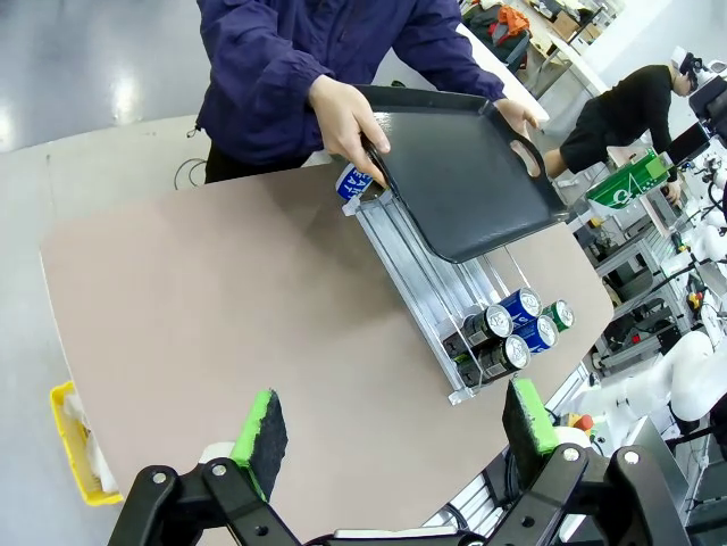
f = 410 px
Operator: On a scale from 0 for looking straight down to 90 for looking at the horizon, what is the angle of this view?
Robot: approximately 40°
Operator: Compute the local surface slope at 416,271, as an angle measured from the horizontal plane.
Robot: approximately 1°
